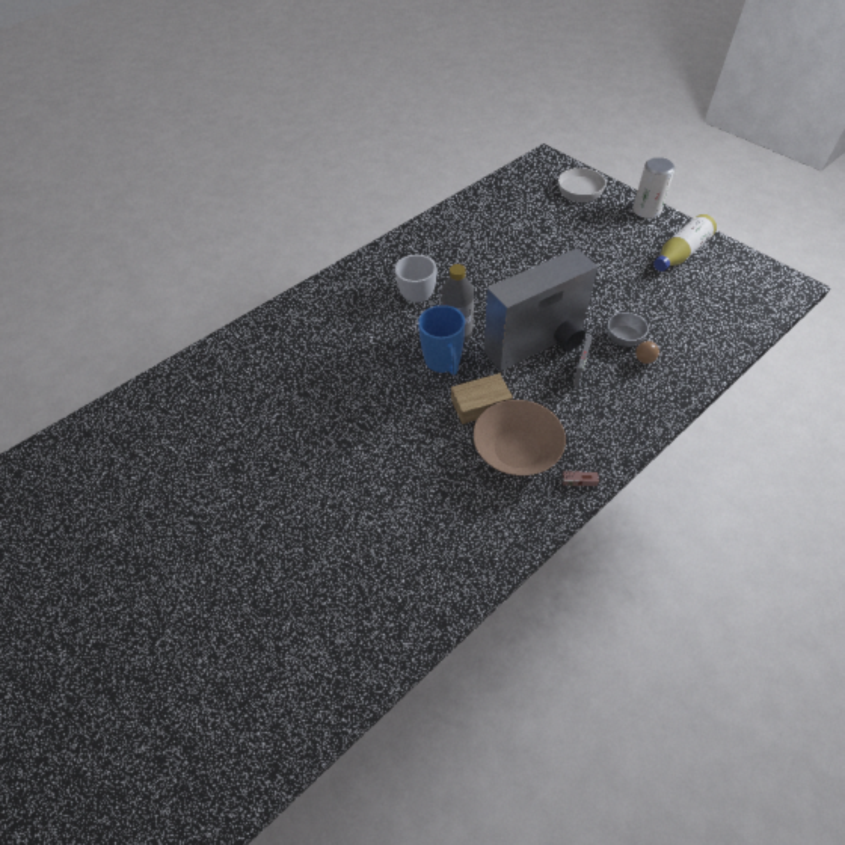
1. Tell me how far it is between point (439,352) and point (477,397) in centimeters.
11.4
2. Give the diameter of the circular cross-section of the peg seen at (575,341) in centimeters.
5.1
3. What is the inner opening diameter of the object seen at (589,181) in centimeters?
11.2
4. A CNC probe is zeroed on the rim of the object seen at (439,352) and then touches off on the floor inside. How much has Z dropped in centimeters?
10.2
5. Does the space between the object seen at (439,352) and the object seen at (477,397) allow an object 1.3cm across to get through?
Yes
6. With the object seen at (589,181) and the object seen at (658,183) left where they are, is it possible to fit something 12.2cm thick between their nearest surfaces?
No
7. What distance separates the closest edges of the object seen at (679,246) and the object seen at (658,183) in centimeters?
8.2
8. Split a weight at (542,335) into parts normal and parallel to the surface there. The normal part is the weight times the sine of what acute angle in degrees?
0
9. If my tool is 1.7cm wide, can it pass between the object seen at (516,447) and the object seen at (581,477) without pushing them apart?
Yes
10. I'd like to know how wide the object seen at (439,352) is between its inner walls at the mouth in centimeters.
7.8
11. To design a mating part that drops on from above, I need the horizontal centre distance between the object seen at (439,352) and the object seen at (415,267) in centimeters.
20.5
